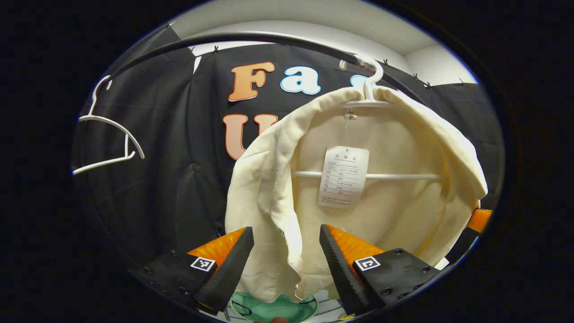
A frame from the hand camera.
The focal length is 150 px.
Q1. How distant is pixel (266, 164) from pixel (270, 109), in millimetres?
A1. 662 millimetres

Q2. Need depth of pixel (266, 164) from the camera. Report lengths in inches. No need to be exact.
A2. 8 inches

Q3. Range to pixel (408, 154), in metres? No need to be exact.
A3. 0.12 metres

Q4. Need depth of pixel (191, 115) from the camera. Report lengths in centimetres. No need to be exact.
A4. 76 centimetres

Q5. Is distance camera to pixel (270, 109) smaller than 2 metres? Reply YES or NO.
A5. YES

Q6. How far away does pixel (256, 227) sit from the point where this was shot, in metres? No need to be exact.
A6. 0.22 metres

